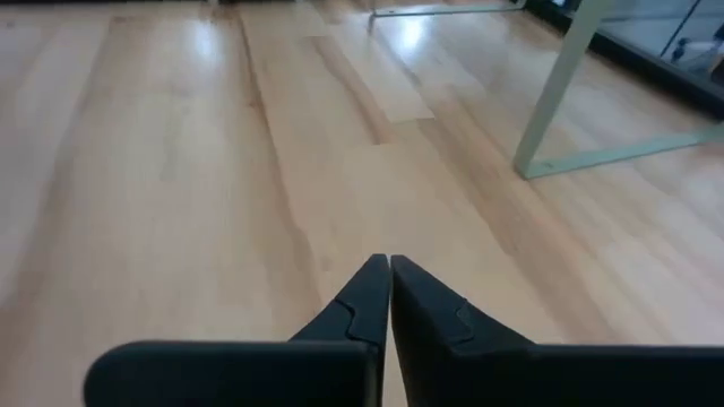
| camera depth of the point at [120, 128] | 26.4 centimetres. |
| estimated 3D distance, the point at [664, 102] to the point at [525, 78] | 13.4 centimetres. |
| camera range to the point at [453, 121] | 30.1 centimetres. |
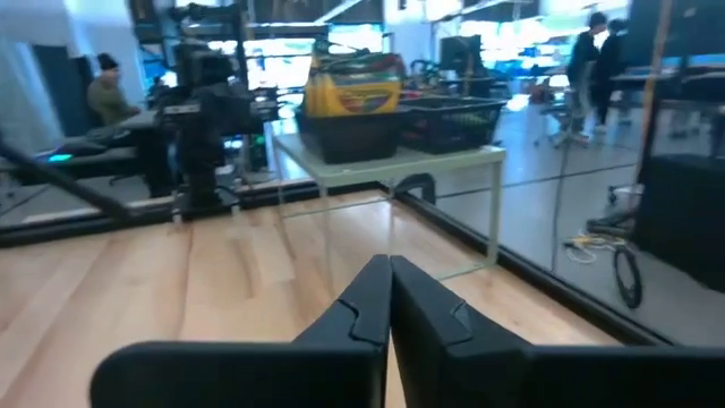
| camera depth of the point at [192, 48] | 57.5 centimetres. |
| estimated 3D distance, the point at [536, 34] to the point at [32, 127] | 466.7 centimetres. |
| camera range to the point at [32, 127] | 261.7 centimetres. |
